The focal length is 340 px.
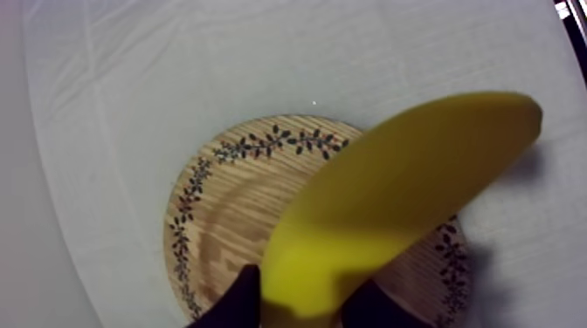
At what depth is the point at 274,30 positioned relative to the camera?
0.255 m

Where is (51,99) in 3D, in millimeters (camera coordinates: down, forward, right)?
(-100, 400, -358)

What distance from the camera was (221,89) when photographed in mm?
286

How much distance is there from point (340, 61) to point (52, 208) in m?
0.504

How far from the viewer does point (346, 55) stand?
240mm

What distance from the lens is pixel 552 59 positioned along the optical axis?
182mm

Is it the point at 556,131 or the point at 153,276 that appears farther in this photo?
the point at 153,276

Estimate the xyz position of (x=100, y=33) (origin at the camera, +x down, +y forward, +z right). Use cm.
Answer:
(-15.9, 33.1, -22.9)

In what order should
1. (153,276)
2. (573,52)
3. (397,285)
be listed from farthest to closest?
(153,276) → (397,285) → (573,52)

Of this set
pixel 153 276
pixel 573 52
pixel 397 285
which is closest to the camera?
pixel 573 52

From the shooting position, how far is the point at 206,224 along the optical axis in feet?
0.999

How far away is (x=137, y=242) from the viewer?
1.264ft

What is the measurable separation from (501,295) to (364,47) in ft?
0.776

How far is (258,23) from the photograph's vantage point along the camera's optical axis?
25.8cm

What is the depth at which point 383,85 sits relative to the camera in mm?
236

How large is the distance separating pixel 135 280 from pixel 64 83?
29.2cm

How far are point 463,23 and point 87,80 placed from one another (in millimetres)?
408

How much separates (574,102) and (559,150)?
39mm

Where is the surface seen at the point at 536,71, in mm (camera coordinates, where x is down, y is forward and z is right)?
(-69, 190, 175)

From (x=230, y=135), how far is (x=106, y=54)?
0.204m

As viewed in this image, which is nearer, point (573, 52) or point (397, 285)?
point (573, 52)

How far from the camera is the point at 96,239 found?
0.421 metres
